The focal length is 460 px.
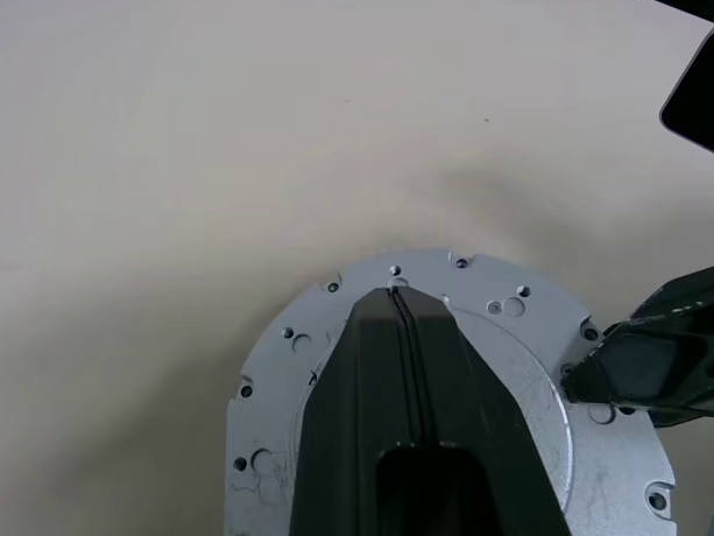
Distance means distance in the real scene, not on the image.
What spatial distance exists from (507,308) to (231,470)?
7.5cm

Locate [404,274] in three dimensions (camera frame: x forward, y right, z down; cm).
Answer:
(12.3, 1.3, 0.2)

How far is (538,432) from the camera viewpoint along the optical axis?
0.099 m

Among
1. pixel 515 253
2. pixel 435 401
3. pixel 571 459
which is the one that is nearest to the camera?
pixel 435 401

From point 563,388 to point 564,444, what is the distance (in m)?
0.012

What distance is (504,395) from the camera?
2.50 inches

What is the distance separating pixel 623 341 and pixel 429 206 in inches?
4.69

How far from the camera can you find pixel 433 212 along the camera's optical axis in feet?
0.681

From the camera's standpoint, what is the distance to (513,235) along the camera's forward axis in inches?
8.05

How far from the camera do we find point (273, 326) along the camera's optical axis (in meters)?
0.116

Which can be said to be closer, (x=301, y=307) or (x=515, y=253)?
(x=301, y=307)

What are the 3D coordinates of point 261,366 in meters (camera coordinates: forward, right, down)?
(0.108, -0.022, 0.023)

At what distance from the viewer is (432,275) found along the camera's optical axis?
12.2 centimetres

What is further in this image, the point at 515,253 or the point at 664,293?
the point at 515,253

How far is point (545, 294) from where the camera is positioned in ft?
0.386

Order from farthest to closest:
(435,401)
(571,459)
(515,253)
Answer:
(515,253) > (571,459) > (435,401)

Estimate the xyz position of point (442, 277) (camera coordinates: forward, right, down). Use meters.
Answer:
(0.122, 0.023, 0.003)

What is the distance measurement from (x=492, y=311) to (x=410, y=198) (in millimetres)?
104

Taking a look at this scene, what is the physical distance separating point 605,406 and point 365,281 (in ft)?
0.205

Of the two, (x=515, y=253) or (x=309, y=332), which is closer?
(x=309, y=332)

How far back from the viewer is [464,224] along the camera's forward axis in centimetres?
20.5

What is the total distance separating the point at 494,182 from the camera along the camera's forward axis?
0.226 metres
